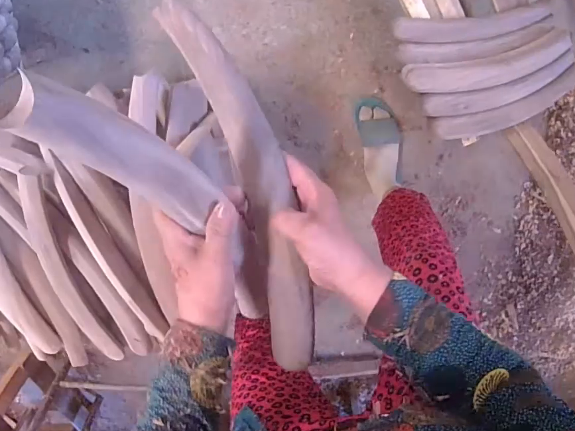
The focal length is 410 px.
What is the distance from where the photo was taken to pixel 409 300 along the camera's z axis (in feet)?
1.16

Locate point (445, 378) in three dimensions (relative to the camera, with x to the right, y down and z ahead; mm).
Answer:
(153, 141, 335)

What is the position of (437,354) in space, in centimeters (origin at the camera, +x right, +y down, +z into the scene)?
(14.2, 11.9, 33.8)

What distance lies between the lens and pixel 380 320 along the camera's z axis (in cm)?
35.7

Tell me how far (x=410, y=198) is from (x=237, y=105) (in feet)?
1.74

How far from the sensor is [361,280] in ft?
1.19

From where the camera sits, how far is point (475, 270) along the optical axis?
3.943 ft

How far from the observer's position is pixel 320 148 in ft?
3.38

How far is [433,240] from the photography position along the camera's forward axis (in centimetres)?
64.0

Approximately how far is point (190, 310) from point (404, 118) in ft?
2.72

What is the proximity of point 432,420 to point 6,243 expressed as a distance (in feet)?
2.24

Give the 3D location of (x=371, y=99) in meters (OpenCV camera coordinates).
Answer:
(0.215, -0.281, 0.957)

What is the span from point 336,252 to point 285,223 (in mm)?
51

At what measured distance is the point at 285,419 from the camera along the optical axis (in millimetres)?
554

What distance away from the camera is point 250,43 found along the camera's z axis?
35.73 inches

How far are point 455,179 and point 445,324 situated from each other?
826 millimetres

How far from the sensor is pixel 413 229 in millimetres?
681

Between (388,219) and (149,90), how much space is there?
500 mm
